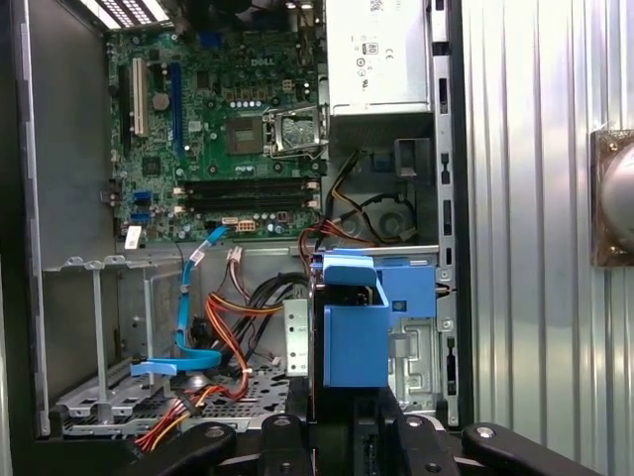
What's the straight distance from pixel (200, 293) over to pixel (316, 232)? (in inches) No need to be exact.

Approximately 6 inches.

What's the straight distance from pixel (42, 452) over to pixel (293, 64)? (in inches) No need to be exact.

Approximately 17 inches.

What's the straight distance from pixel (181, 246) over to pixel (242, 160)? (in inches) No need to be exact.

Approximately 5 inches.

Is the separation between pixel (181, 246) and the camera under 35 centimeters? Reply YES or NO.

NO.

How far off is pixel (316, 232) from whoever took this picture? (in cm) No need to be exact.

Approximately 41 centimeters.

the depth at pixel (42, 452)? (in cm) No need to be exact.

Approximately 30 centimeters.

